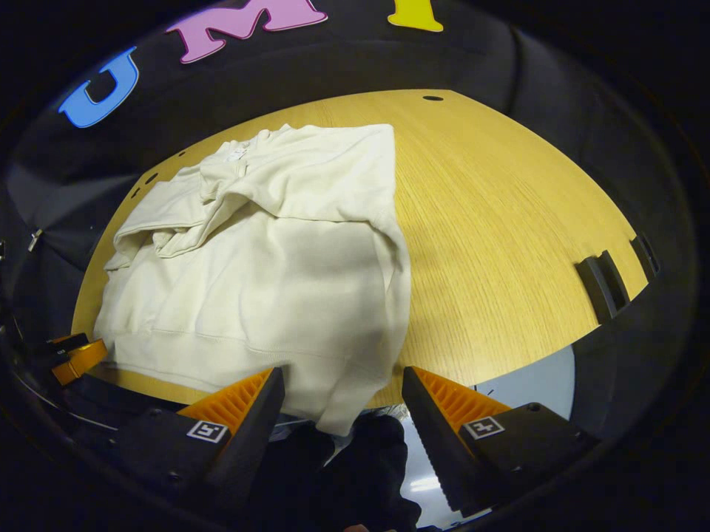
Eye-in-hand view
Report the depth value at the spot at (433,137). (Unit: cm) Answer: 32.0
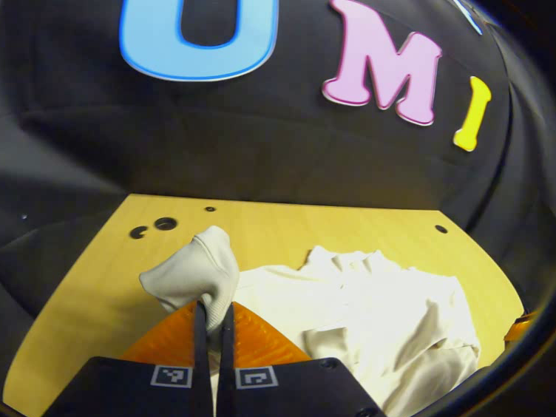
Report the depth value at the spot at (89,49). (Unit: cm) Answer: 23.3
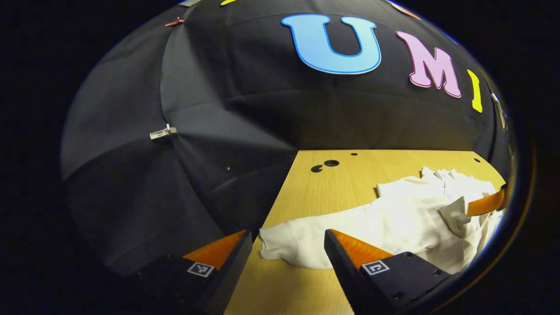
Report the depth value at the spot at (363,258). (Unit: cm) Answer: 6.9
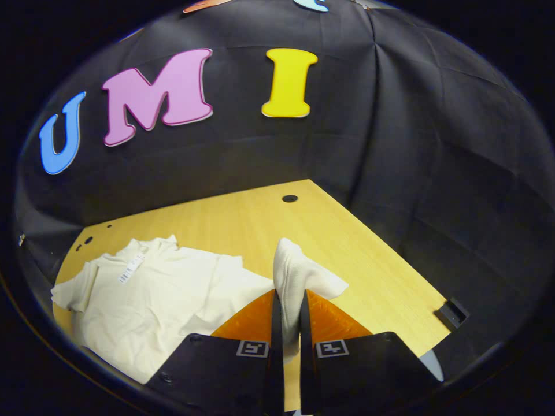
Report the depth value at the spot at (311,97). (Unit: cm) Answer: 52.3
